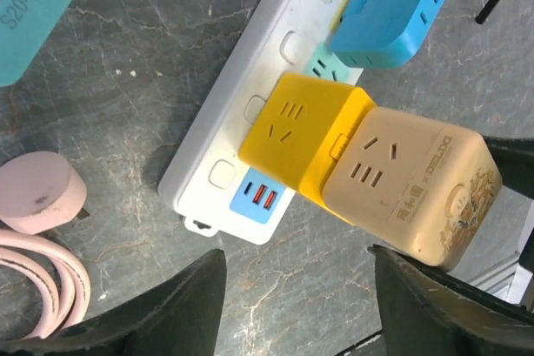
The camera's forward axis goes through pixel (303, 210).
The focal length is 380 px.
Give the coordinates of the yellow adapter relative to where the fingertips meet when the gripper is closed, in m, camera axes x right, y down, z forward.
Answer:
(0.000, -0.054, 0.043)
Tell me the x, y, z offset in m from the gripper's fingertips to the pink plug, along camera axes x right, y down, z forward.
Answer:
(-0.115, -0.027, 0.012)
